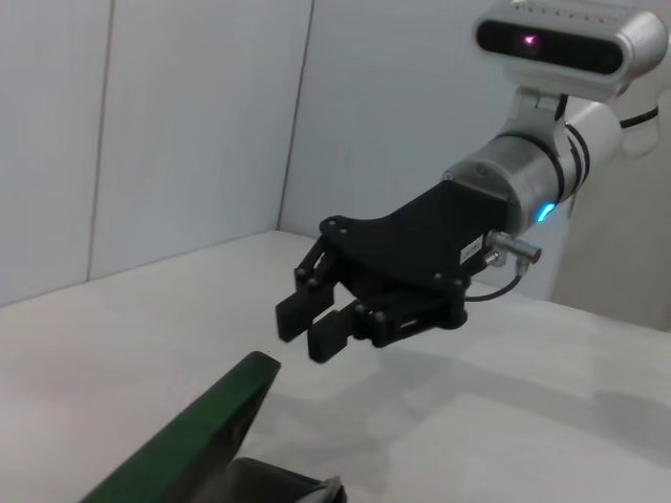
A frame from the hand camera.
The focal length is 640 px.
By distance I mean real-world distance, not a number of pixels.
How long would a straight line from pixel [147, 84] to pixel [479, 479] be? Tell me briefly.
Just about 45.4 centimetres.
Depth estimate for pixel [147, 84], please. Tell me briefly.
Depth: 61.0 centimetres.
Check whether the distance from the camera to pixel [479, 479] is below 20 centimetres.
no
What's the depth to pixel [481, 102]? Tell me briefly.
I'd estimate 82.4 centimetres.
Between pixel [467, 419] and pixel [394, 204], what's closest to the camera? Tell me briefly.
Should be pixel [467, 419].
